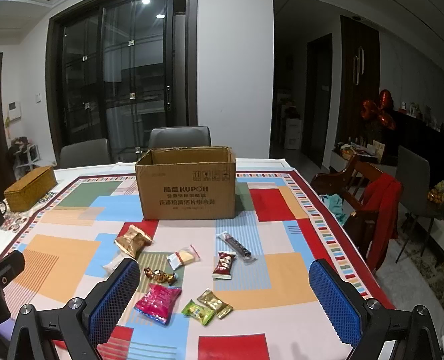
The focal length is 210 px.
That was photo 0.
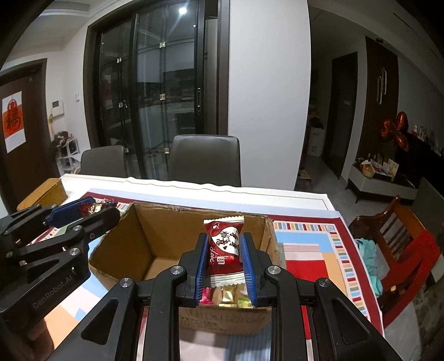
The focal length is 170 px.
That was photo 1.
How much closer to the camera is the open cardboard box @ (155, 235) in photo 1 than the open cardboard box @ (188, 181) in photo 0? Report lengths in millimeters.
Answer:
160
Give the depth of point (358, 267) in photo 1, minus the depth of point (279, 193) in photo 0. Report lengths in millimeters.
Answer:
-351
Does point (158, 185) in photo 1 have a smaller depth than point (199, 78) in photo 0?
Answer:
yes
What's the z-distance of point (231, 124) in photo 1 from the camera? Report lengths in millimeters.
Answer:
1205
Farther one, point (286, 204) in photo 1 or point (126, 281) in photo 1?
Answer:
point (286, 204) in photo 1
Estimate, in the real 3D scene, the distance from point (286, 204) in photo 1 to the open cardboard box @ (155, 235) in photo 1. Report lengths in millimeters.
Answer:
407
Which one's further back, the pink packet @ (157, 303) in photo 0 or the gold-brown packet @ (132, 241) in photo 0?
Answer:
gold-brown packet
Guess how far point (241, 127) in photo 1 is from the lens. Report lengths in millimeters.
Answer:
1205
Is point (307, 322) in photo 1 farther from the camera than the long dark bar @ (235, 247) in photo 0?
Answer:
no
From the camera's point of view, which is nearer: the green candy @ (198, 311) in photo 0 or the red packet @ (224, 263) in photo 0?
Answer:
green candy
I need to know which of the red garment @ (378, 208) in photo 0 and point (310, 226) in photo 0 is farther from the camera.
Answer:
red garment @ (378, 208) in photo 0
